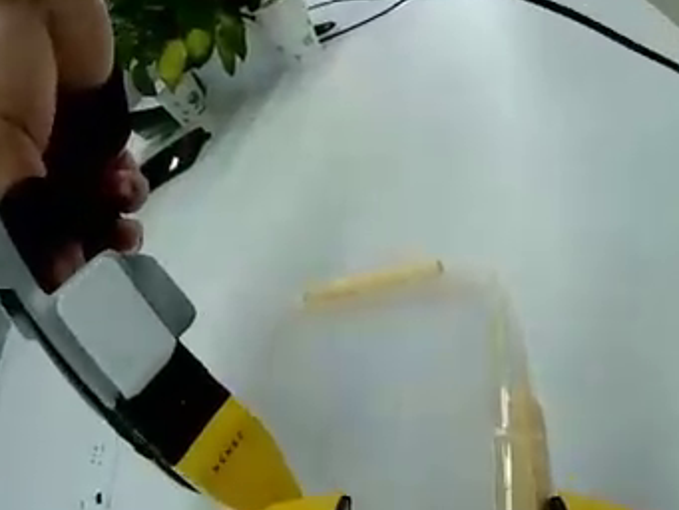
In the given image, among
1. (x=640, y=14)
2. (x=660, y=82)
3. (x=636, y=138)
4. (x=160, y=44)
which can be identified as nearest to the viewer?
(x=636, y=138)

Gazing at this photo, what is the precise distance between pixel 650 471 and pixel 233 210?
1.280 ft

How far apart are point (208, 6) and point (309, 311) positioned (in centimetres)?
43.7

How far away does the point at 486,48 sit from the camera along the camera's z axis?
39.3 centimetres

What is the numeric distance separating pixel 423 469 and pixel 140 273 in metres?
0.154

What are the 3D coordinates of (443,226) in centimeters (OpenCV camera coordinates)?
(6.6, -1.9, 26.7)

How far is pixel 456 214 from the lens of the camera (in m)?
0.267

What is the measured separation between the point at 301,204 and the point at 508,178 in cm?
17.0

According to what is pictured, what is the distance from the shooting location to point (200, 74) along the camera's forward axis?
57.5 centimetres

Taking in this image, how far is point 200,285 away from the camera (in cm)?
35.9

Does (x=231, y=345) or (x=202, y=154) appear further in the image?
(x=202, y=154)

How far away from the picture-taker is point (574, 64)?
317 millimetres

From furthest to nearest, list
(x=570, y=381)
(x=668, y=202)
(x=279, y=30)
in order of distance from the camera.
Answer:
(x=279, y=30), (x=668, y=202), (x=570, y=381)

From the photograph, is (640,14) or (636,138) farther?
(640,14)

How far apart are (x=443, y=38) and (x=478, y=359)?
1.322ft

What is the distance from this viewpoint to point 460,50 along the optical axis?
0.412 metres

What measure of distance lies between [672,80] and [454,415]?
32.7cm

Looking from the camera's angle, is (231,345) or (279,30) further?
(279,30)

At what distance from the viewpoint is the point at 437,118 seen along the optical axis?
345 mm

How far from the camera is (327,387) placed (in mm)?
235

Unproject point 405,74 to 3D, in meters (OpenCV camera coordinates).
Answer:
(0.061, -0.195, 0.423)

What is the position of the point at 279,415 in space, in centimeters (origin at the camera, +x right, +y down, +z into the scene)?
(-3.9, 9.4, 24.0)

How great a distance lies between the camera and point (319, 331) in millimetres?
263
